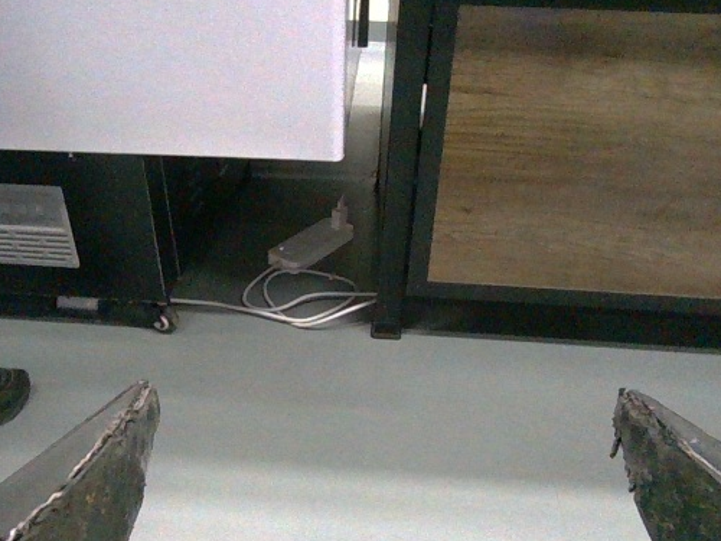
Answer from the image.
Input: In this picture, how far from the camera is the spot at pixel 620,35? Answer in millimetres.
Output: ~756 millimeters
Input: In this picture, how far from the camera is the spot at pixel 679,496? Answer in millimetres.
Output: ~84 millimeters
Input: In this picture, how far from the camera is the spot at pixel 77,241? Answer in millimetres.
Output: ~933 millimeters
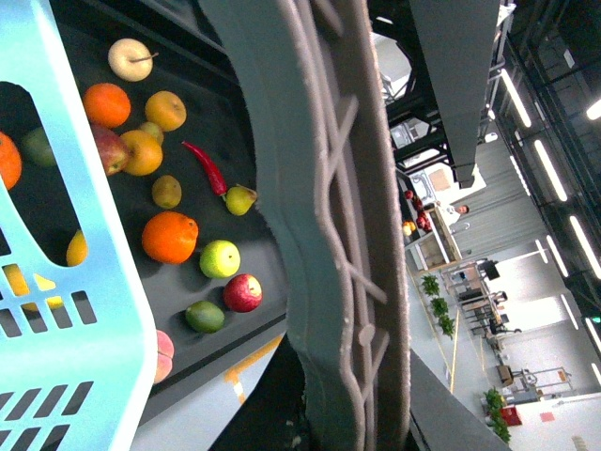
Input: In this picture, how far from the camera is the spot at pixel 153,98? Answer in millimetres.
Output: ~771 millimeters
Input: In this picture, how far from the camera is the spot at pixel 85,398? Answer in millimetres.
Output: ~217 millimeters
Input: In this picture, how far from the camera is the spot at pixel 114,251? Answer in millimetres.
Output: ~224 millimeters
